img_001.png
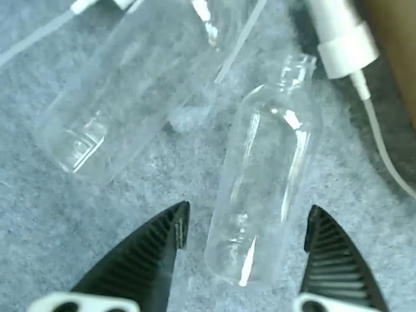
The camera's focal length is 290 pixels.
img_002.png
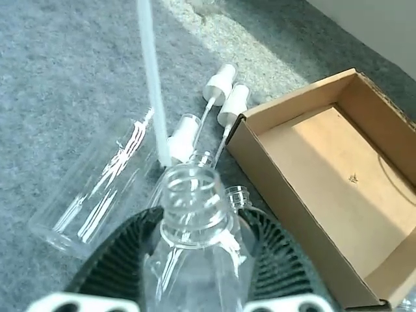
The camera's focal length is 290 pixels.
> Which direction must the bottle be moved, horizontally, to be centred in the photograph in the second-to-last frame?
Left
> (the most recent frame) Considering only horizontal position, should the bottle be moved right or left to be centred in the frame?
Right
